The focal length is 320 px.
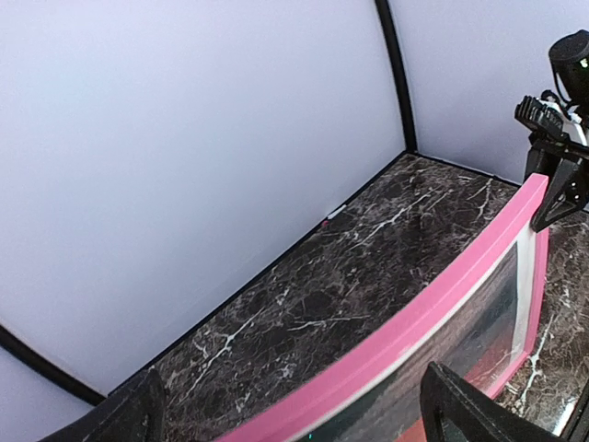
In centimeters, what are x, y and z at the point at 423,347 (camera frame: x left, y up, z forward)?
(-11.0, -10.0, 22.3)

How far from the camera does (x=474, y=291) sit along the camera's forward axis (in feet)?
0.766

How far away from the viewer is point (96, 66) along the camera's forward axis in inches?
16.77

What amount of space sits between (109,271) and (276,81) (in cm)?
53.1

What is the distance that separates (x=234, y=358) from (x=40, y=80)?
2.102 feet

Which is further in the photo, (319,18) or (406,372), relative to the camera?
(319,18)

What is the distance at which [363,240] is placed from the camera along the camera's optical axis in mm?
734

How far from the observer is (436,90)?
78.7 cm

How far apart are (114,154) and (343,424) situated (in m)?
0.537

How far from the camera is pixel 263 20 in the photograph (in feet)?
1.865

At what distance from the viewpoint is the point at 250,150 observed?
0.665m

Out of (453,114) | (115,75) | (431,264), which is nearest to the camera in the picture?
(115,75)

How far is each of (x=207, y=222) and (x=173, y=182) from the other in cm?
11.9

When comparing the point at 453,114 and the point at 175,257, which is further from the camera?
the point at 453,114

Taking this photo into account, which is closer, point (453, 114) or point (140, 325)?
point (140, 325)

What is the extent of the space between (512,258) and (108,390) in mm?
872

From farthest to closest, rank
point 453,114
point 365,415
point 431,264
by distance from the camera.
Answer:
point 453,114, point 431,264, point 365,415

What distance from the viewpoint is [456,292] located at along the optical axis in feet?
0.711

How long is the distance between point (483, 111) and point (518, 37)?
0.241 m

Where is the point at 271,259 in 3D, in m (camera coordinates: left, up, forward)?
(0.037, -0.094, 0.804)

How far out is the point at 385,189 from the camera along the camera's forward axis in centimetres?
84.9

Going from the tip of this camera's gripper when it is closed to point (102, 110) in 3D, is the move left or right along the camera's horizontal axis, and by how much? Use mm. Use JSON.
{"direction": "left", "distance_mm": 322}

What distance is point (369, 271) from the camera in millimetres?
663

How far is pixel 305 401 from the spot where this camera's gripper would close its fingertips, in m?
0.120

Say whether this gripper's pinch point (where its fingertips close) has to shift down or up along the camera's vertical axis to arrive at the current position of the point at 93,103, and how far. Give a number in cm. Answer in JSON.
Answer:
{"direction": "up", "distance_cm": 25.8}

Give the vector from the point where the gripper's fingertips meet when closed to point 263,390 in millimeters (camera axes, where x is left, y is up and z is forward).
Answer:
(45, -261, 441)

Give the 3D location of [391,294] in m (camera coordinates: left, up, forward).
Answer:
(-0.211, -0.144, 0.600)
